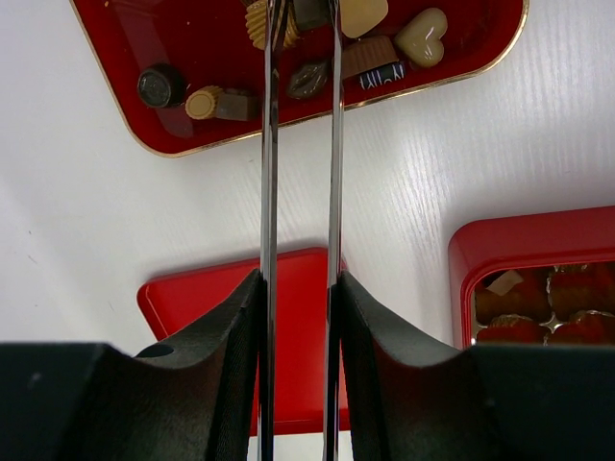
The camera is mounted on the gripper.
camera to the surface at column 282, row 415 longer than camera to the surface at column 597, row 327? Answer yes or no.
=> Yes
Give an estimate of the distance between the surface at column 81, row 127 and the surface at column 282, row 415. [cm]
=> About 30.5 centimeters
Distance of the surface at column 497, row 164 from the lens? [cm]
=> About 23.3 centimeters
Please tell me the depth of the surface at column 444, row 108 as seen from the camera. [cm]
=> About 22.5 centimeters
How far is the surface at column 497, row 164 from the surface at column 597, row 327? [cm]
=> About 13.6 centimeters
